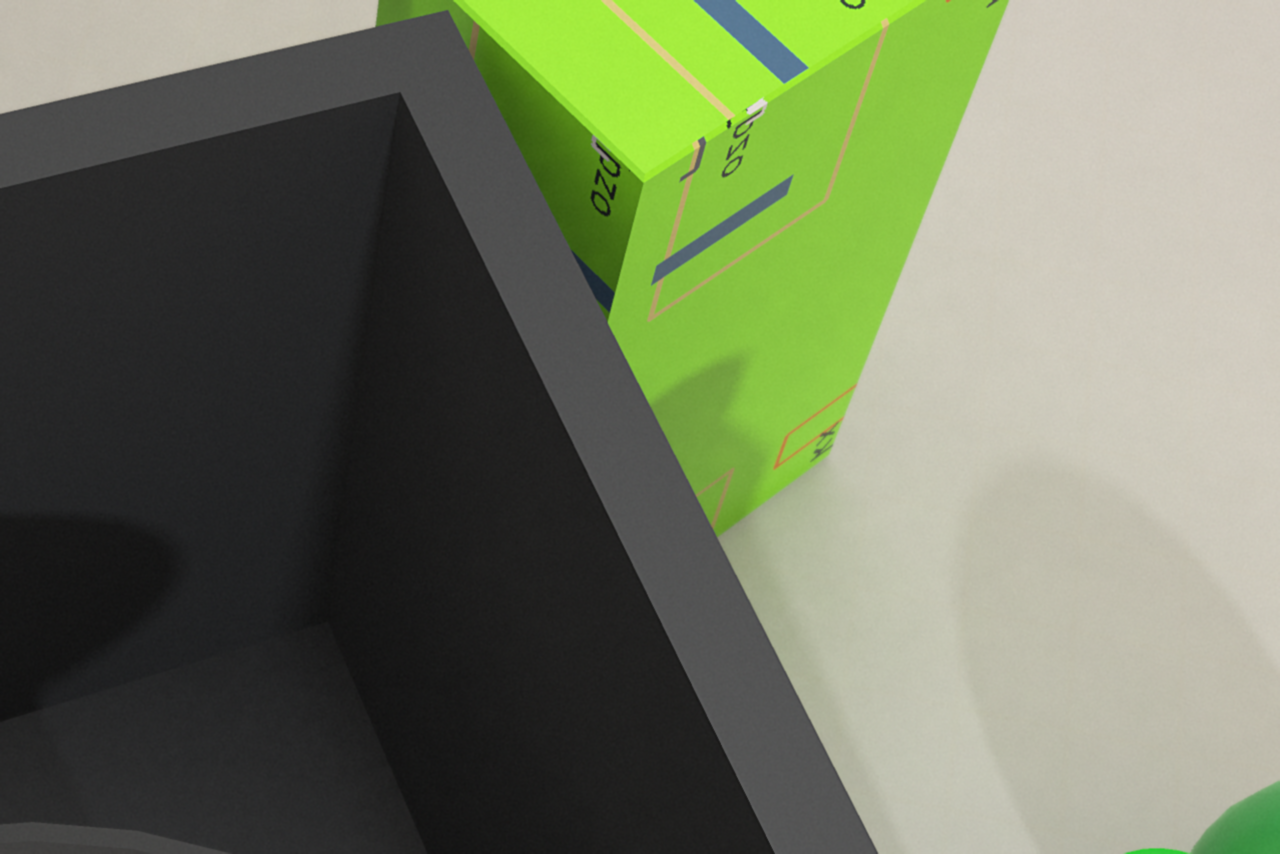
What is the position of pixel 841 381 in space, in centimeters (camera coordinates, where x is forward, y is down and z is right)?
(58.6, -0.9, 4.1)

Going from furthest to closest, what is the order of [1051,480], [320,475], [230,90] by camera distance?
1. [1051,480]
2. [320,475]
3. [230,90]

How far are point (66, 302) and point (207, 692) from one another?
13.7cm

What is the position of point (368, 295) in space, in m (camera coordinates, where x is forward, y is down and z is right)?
(0.480, -0.022, -0.046)

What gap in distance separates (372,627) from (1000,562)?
0.15 m

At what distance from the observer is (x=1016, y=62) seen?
690 mm

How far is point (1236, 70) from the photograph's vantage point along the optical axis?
2.297 ft

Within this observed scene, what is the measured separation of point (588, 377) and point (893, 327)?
237mm

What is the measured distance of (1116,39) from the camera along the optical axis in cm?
70.0

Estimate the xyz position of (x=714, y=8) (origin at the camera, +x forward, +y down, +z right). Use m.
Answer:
(0.458, -0.067, 0.012)

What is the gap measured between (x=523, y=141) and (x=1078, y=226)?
0.787ft

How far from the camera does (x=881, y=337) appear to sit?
63.9cm

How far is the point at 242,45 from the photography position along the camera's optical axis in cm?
65.5

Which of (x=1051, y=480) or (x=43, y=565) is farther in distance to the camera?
(x=1051, y=480)

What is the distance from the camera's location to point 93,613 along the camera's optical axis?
0.53 meters

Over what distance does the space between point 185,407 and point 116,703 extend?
95 mm

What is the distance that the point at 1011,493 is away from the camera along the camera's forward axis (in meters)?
0.62

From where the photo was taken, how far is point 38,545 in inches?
19.78

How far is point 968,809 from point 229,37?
24.5 centimetres

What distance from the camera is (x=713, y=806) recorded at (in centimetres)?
39.3

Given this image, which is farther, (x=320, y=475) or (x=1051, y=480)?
(x=1051, y=480)

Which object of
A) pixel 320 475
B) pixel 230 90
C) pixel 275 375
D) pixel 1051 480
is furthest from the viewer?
pixel 1051 480

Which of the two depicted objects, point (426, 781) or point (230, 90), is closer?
point (230, 90)
